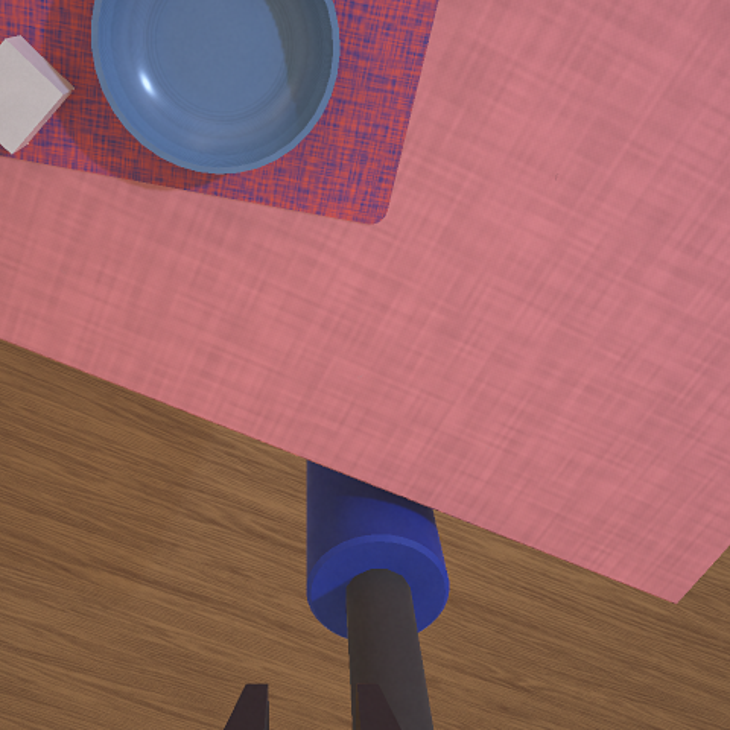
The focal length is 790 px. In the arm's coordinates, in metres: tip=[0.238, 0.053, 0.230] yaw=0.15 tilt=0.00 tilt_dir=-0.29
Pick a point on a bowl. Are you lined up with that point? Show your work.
Bowl: pixel (216, 75)
Going straight down, the gripper lands at: (310, 197)
Error right in the image ≈ -0.044 m
Error up in the image ≈ 0.059 m
Image right, in the arm's axes = (cos(yaw), sin(yaw)) = (cos(0.15), sin(0.15)) = (0.989, 0.149)
Image up, in the arm's axes = (-sin(yaw), cos(yaw)) = (-0.149, 0.989)
Move = error right × image right + error up × image up = -0.044 × (0.989, 0.149) + 0.059 × (-0.149, 0.989) = (-0.052, 0.052) m
New position = tip + move = (0.238, 0.053) + (-0.052, 0.052) = (0.186, 0.105) m
Distance to move = √((-0.052)² + 0.052²) = 0.074 m
Lined up (within 0.02 m)? 0.074 ≥ 0.02, so no
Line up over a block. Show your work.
Block: pixel (14, 93)
Going straight down, the gripper lands at: (310, 197)
Error right in the image ≈ -0.134 m
Error up in the image ≈ 0.054 m
Image right, in the arm's axes = (cos(yaw), sin(yaw)) = (cos(0.15), sin(0.15)) = (0.989, 0.149)
Image up, in the arm's axes = (-sin(yaw), cos(yaw)) = (-0.149, 0.989)
Move = error right × image right + error up × image up = -0.134 × (0.989, 0.149) + 0.054 × (-0.149, 0.989) = (-0.141, 0.033) m
New position = tip + move = (0.238, 0.053) + (-0.141, 0.033) = (0.097, 0.086) m
Distance to move = √((-0.141)² + 0.033²) = 0.145 m
Lined up already (within 0.02 m)? 0.145 ≥ 0.02, so no
